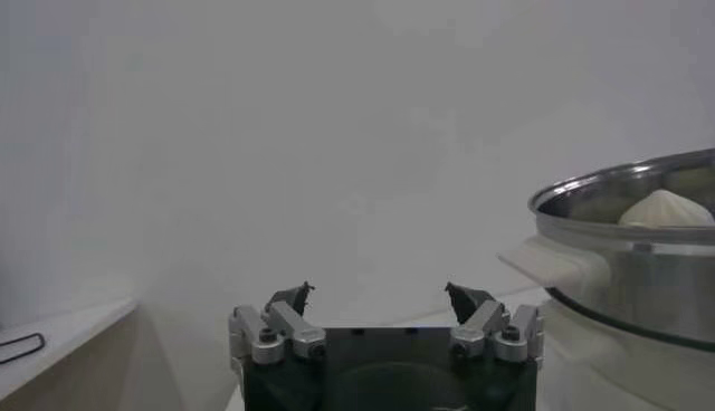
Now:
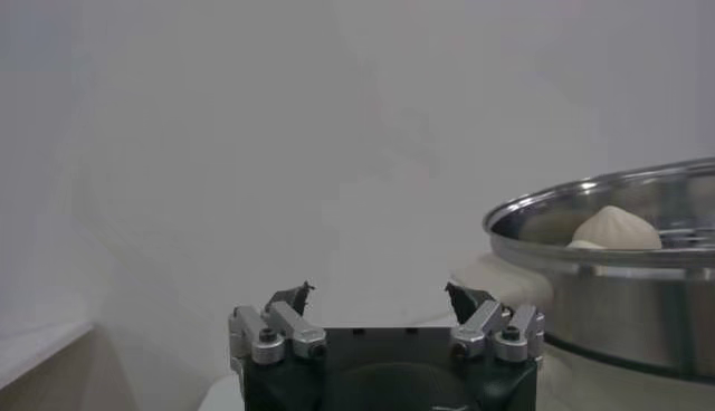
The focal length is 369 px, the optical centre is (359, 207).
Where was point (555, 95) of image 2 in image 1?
[596, 79]
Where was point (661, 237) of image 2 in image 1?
out of view
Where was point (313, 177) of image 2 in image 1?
[347, 163]
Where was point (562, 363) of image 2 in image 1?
[616, 343]
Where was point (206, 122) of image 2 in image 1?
[243, 109]
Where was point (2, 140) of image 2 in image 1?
[56, 127]
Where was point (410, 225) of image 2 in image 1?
[443, 211]
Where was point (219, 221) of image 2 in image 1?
[255, 206]
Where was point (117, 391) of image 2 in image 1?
[160, 367]
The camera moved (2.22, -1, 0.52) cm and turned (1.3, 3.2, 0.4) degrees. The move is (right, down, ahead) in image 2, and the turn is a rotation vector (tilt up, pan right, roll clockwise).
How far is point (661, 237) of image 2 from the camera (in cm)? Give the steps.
Match in image 1: out of view, so can't triangulate
Estimated depth ≈ 38.2 cm
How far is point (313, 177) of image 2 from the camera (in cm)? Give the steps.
Match in image 1: (347, 163)
Lens distortion: small
With the camera's turn undone = (347, 163) rotated by (-1.3, -3.2, -0.4) degrees = (326, 171)
Parallax in x = 326 - 313 = 13 px
Pixels from centre = 326 - 359 = -33 px
Depth = (focal length * move right - pixels from centre * move ahead) / parallax = (369 * 2.22 - (-33) * 0.52) / 13 = (819.18 - (-17.16)) / 13 = 836.34 / 13 = 64.3 cm
